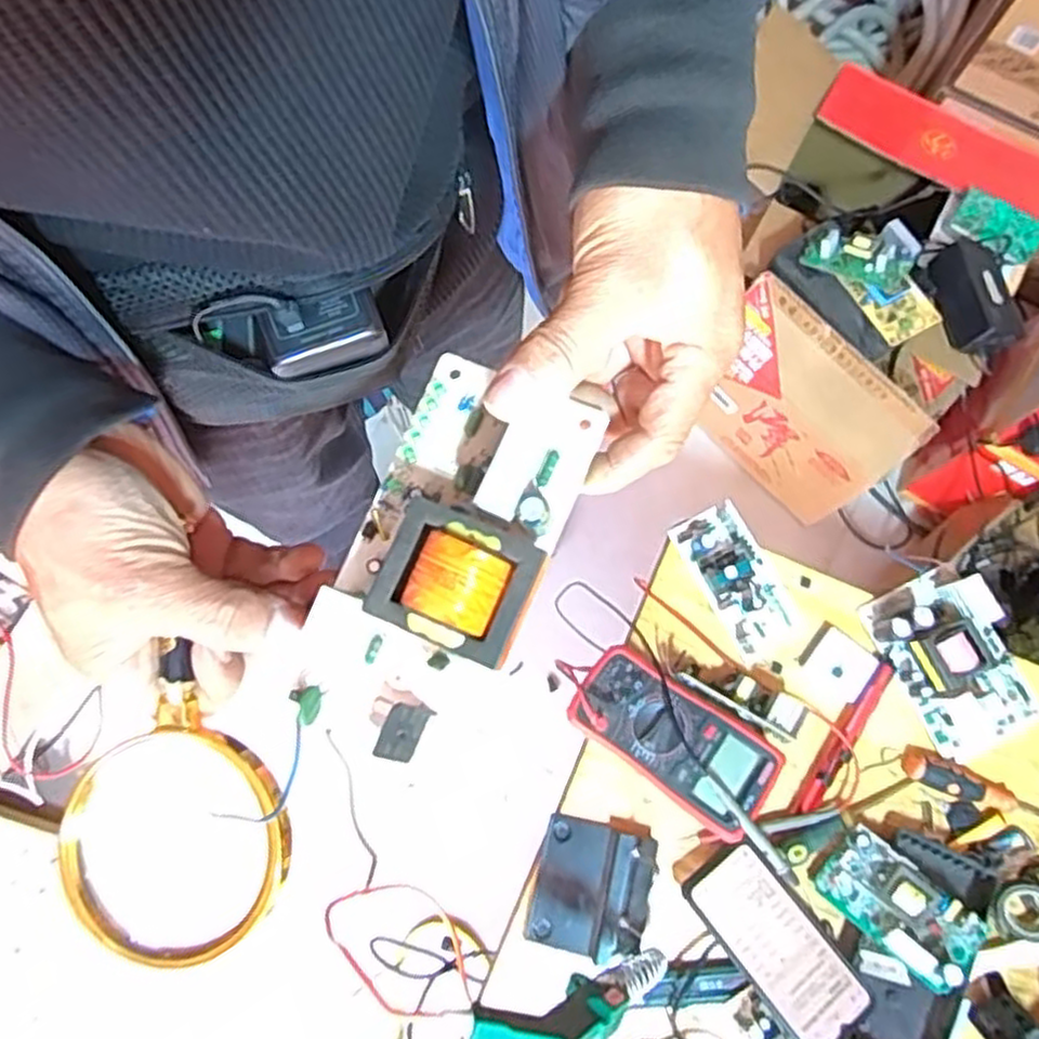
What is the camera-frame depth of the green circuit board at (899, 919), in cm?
67.5
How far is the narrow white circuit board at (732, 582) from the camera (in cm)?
75.9
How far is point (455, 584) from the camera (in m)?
0.286
